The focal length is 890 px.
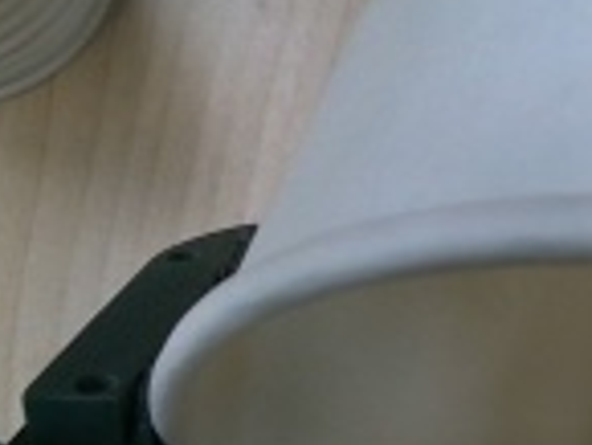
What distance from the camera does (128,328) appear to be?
0.249 ft

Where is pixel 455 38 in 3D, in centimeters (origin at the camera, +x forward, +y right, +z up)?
(5.7, 1.0, 1.2)

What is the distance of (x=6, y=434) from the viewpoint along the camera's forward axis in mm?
193

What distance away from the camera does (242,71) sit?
20.4 centimetres

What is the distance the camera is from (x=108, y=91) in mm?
207

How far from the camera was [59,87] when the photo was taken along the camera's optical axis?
0.209 m

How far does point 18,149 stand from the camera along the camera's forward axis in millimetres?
206

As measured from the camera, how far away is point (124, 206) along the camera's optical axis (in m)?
0.201

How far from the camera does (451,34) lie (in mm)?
58

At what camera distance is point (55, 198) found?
203 mm

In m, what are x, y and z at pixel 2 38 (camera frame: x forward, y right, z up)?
(0.190, -0.056, 0.036)

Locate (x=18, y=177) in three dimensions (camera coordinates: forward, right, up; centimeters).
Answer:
(20.5, -5.7, 0.9)
